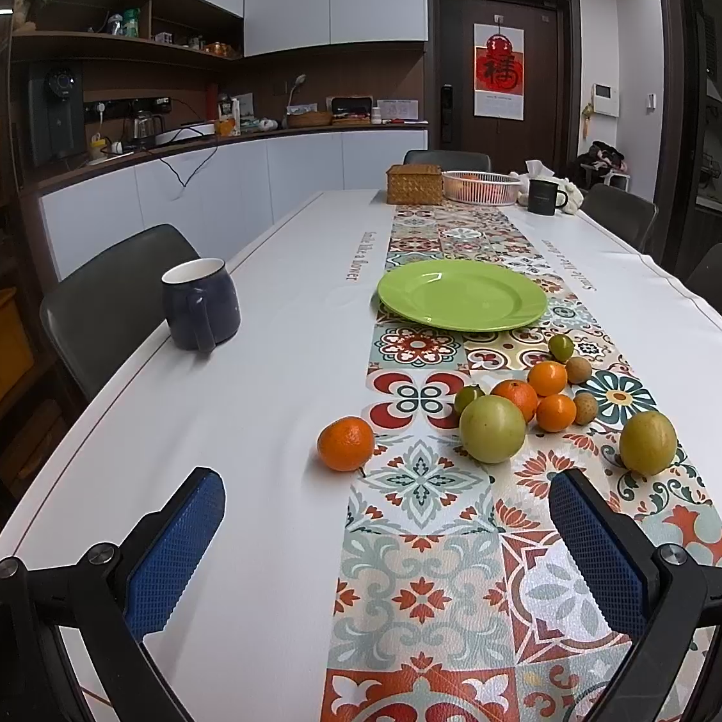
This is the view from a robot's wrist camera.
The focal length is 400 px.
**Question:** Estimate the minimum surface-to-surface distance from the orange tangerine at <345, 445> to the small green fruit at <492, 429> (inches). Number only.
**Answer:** 2.4

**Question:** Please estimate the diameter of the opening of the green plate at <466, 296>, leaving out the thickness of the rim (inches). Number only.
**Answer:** 7.5

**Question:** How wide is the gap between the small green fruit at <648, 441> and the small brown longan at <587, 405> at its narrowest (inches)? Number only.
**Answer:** 1.5

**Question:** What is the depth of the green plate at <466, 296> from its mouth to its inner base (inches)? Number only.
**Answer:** 0.6

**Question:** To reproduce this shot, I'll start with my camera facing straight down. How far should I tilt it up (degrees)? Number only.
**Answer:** 56

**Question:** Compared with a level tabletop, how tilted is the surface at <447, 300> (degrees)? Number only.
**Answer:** 3

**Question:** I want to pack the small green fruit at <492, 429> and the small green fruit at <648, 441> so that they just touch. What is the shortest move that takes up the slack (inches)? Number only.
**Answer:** 3.1

